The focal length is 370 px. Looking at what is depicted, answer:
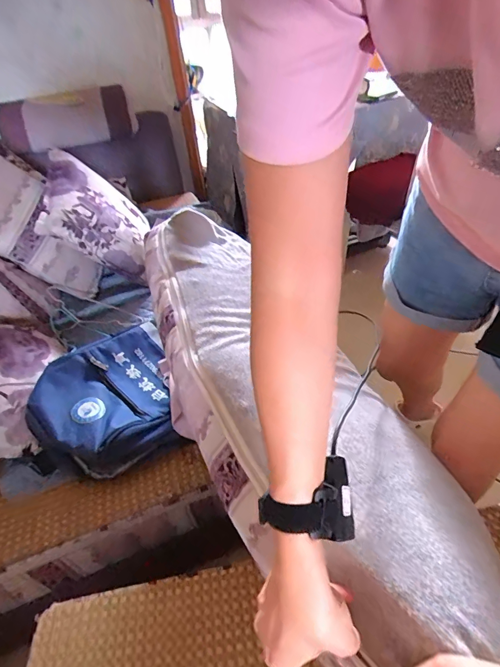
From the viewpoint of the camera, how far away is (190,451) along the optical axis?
0.736 meters

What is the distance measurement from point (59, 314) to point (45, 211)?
292 mm

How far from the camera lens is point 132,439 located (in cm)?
70.7

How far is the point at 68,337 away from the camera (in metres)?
0.994

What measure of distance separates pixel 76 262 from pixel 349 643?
1.213 m

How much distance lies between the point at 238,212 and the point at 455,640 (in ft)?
5.983

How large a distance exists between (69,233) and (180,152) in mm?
1309

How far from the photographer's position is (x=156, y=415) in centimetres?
76.4

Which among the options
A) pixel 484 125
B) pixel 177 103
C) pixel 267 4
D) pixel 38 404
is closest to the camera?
pixel 267 4

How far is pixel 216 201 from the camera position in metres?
2.016

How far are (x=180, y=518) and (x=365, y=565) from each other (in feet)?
1.569

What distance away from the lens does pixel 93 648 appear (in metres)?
0.515

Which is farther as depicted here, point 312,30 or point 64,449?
point 64,449

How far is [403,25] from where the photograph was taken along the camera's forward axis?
0.201m

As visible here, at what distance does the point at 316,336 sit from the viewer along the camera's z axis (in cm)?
27.2

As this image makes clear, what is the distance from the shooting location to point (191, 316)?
61.9 cm

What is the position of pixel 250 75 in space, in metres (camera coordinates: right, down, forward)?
(0.000, -0.143, 0.206)

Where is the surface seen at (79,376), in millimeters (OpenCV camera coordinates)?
(-367, 92, 799)

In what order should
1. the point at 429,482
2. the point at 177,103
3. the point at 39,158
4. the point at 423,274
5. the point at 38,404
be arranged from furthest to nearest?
the point at 177,103 > the point at 39,158 > the point at 38,404 > the point at 423,274 > the point at 429,482

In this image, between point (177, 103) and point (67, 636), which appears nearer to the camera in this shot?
point (67, 636)

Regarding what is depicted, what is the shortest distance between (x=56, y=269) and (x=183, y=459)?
782 millimetres

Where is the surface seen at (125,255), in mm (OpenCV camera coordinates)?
(-381, -237, 1134)

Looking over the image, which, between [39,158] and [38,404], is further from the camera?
[39,158]
